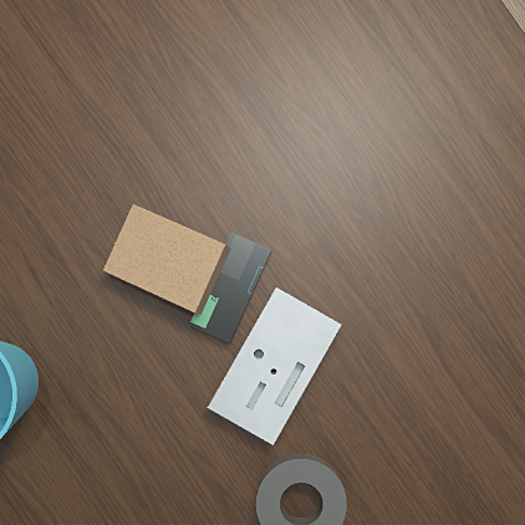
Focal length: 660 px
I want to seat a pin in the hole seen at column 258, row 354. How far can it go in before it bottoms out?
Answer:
1.1 cm.
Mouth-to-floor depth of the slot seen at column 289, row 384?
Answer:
0.9 cm.
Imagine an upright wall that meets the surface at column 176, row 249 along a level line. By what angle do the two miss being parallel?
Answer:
82 deg.
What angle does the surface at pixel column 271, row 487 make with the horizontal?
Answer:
0 deg.
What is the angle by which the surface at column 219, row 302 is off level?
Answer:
0 deg.
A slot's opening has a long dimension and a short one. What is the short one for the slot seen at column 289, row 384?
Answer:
0.7 cm.
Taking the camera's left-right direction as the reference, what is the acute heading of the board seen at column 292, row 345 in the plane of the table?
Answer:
60 deg.
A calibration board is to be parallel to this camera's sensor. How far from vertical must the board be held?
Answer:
86 deg.
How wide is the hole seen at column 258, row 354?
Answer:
0.7 cm.
